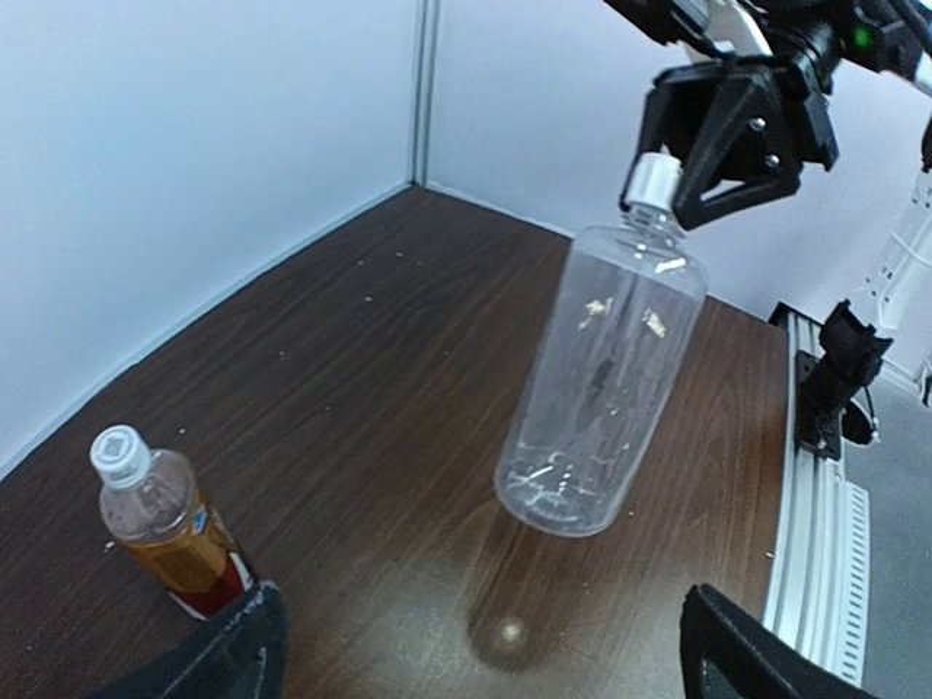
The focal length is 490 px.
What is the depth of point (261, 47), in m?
0.476
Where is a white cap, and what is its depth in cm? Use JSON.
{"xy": [121, 457], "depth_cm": 20.2}
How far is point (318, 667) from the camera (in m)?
0.298
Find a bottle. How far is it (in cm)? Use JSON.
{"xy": [632, 291], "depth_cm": 19.4}
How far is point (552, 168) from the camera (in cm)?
77.6
